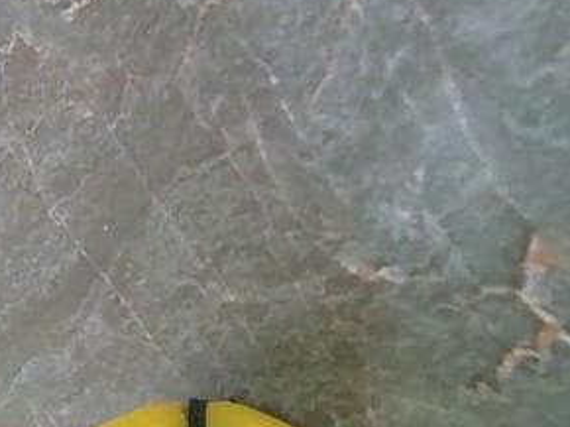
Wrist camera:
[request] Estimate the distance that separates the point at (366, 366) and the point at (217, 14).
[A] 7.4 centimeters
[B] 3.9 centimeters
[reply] B
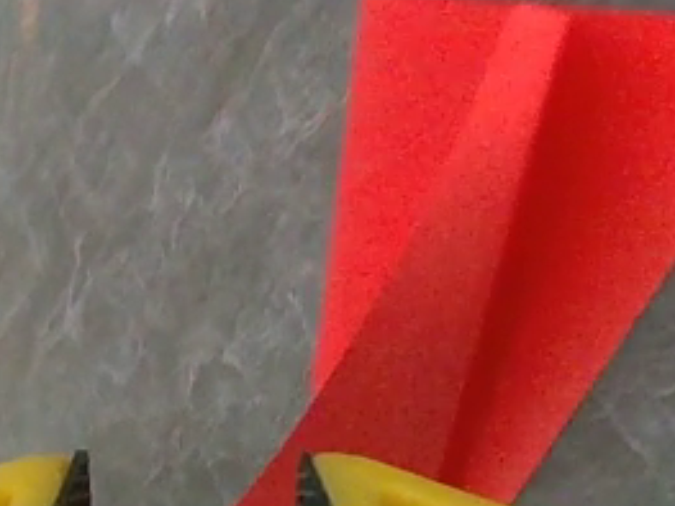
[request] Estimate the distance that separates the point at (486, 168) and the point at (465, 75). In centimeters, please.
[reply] 2.0 centimeters
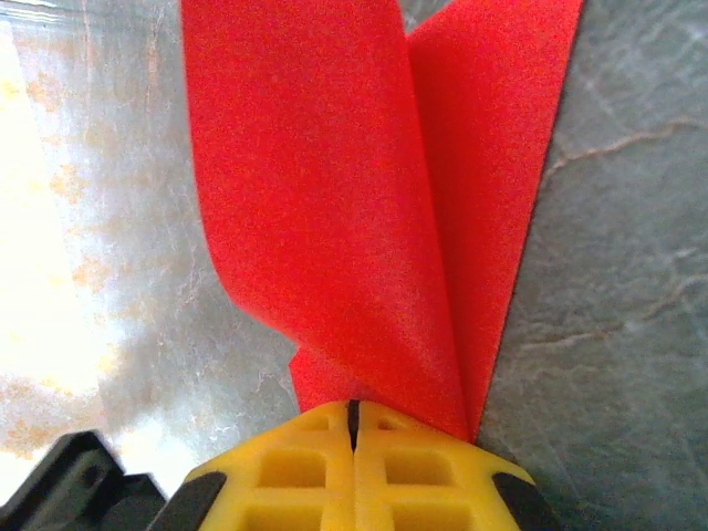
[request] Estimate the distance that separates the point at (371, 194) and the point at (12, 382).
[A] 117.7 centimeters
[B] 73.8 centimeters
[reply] B
